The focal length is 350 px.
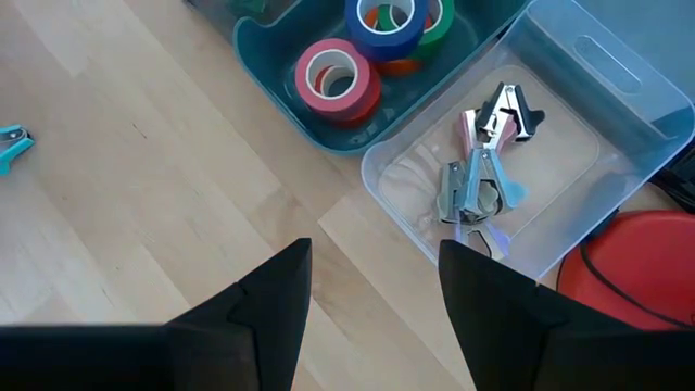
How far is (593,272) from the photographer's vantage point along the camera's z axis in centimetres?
27.3

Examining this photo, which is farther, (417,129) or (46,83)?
(46,83)

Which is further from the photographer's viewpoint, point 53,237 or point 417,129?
point 53,237

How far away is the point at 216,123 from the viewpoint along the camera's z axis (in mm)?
344

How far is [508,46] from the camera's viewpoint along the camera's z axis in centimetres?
31.0

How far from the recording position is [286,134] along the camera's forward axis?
0.336 m

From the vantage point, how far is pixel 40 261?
0.346 m

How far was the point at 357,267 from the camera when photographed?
31.6 centimetres

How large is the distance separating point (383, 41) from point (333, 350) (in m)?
0.258

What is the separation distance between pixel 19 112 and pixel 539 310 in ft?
1.622

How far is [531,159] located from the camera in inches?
12.19

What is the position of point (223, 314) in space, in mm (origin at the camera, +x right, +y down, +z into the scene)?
(-21, 21, 61)

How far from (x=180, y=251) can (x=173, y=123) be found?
4.97 inches

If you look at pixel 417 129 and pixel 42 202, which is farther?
pixel 42 202

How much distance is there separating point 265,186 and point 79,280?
205 mm

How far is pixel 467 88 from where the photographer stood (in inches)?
12.45

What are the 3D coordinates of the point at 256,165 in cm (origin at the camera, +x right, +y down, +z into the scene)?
(-8.4, -2.7, 33.5)

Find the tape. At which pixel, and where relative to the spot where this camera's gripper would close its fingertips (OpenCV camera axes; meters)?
(339,79), offset (-0.016, -0.126, 0.221)
